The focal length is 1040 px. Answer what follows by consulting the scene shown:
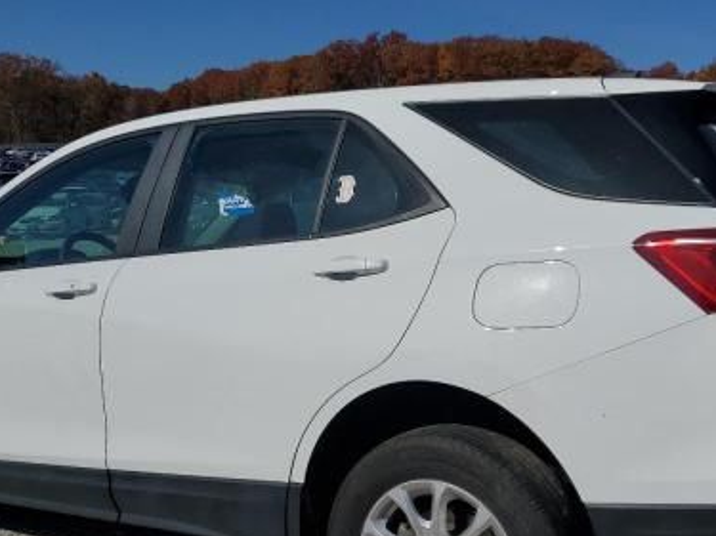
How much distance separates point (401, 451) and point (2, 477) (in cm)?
183

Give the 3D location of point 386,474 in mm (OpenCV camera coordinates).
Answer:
(83, 598, 2975)

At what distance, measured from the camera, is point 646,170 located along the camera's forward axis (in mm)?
2871

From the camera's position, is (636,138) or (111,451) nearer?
(636,138)

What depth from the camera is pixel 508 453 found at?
9.27 ft

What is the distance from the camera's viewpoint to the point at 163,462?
3.48 meters

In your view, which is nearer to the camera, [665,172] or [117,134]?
[665,172]

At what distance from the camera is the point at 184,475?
3.42 m

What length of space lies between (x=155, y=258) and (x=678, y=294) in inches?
71.0

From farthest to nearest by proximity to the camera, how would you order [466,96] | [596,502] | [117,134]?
[117,134] → [466,96] → [596,502]

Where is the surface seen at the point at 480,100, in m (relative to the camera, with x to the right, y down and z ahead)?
(0.37, -0.51, 3.21)

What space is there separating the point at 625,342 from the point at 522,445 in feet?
1.45

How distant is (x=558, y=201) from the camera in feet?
9.49

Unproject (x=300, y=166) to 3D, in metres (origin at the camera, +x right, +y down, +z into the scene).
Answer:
(-0.19, -0.34, 3.49)

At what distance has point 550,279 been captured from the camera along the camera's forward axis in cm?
279

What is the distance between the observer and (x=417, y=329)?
116 inches

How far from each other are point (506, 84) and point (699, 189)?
2.39 feet

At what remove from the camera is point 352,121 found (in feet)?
11.1

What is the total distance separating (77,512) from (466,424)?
5.35 feet

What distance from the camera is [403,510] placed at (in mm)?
2963

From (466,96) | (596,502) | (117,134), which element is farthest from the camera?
(117,134)

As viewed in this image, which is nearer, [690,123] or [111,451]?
[690,123]

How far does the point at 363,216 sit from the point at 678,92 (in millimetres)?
993
